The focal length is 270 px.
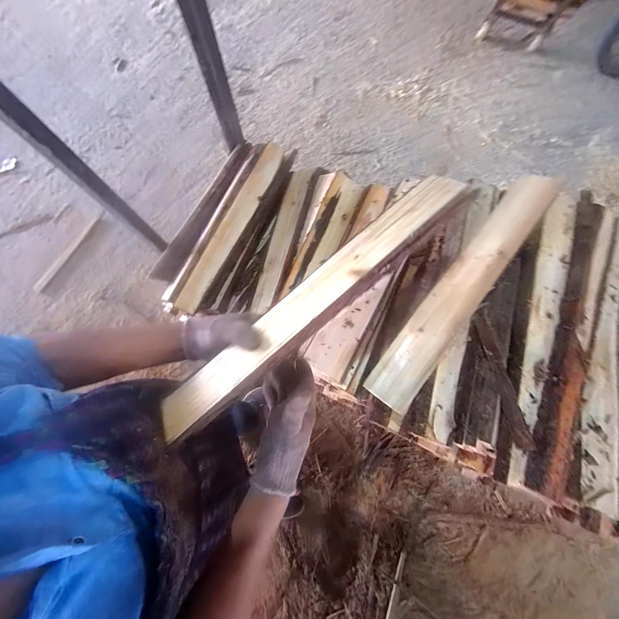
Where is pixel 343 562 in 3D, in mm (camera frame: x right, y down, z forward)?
(140, 1046, 1128)

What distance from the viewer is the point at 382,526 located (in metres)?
1.167

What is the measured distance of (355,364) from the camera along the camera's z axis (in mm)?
502

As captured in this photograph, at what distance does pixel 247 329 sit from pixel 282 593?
131.8cm

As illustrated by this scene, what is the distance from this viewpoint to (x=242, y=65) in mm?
1878

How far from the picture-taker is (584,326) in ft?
1.366

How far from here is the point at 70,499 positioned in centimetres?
20.2

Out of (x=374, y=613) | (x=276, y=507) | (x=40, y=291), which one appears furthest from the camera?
(x=40, y=291)

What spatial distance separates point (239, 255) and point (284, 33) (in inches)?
84.44

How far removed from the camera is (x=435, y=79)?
5.983ft

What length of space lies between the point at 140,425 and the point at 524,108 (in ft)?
8.545

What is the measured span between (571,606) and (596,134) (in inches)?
99.58

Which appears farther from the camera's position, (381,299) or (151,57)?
(151,57)

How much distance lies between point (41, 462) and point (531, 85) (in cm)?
285.0

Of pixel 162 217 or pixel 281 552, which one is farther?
pixel 162 217

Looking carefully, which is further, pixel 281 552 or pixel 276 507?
pixel 281 552

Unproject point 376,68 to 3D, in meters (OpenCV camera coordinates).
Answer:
(0.463, -1.653, 1.871)

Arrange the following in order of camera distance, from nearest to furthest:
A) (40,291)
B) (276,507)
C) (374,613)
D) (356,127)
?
(276,507), (374,613), (40,291), (356,127)

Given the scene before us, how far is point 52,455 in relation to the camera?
0.209 meters

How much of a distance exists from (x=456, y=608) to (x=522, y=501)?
0.523m

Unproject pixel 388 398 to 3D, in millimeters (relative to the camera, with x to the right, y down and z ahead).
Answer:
(120, 135, 415)

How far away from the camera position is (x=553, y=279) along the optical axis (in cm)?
45.0

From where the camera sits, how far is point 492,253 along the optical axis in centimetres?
45.4
